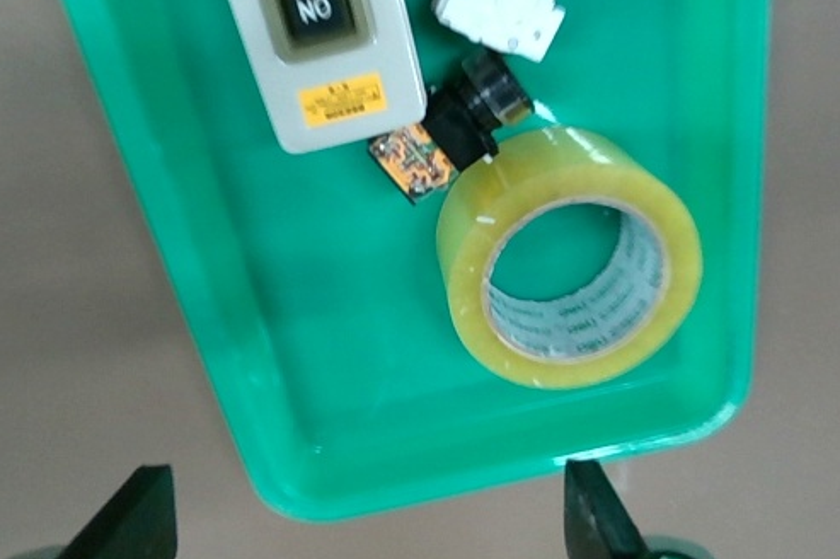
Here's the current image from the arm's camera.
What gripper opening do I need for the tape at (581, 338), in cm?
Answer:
~10.7cm
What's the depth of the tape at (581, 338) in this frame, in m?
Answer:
~0.311m
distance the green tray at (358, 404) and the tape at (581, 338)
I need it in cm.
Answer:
~12.6cm
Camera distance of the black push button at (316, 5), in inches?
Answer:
~8.7in
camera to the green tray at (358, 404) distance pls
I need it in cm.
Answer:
~35.7cm
